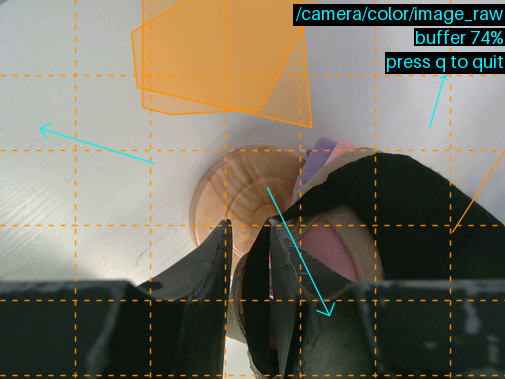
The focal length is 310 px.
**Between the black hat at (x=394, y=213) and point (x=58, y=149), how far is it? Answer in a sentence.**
It's about 26cm.

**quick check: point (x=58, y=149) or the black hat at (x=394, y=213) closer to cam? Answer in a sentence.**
The black hat at (x=394, y=213) is closer to the camera.

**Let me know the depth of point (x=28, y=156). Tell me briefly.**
Roughly 25cm.

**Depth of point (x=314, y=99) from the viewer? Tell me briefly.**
About 35cm from the camera.

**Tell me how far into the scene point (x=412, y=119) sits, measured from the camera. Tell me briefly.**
About 42cm from the camera.

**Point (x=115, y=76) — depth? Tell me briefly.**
26cm or so.

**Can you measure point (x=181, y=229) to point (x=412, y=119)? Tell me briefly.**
About 34cm apart.

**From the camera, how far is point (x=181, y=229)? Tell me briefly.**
Around 32cm.

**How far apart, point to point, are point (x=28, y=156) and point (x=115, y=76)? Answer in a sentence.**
The distance is about 10cm.

